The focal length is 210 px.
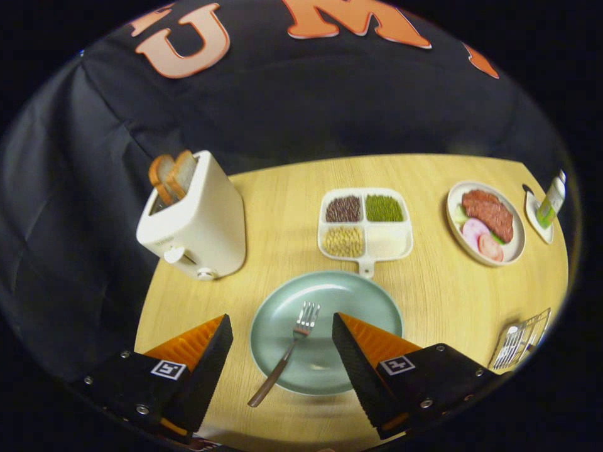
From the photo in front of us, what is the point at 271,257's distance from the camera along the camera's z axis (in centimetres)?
37.5

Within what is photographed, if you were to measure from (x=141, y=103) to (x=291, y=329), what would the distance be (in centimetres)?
87.0

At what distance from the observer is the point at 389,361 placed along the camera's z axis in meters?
0.068

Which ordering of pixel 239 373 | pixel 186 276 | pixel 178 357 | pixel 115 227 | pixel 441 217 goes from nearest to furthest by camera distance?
pixel 178 357
pixel 239 373
pixel 441 217
pixel 186 276
pixel 115 227

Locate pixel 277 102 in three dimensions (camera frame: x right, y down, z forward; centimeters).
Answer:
(-5.3, -39.1, 46.8)

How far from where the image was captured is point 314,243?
0.374 meters

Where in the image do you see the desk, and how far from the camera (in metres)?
(438, 289), 0.262 metres

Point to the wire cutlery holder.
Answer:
[522, 344]

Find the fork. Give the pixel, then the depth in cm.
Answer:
(287,353), 23.6 cm

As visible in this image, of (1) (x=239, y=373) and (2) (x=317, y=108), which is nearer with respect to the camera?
(1) (x=239, y=373)

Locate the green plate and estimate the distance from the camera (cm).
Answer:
(369, 301), 26.8 cm

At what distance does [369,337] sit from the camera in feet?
0.336

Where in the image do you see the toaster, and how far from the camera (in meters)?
[196, 223], 0.246 meters

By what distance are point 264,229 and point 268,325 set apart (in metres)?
0.225

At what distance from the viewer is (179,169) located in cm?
26.8

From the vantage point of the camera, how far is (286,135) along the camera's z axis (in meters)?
0.574

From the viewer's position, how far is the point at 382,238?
1.098ft

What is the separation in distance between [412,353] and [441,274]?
0.273m

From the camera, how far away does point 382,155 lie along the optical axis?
22.09 inches

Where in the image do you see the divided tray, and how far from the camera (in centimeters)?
(365, 225), 35.3 centimeters

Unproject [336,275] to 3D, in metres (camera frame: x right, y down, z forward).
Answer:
(0.053, 0.083, 0.294)

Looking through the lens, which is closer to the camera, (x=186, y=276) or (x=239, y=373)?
(x=239, y=373)
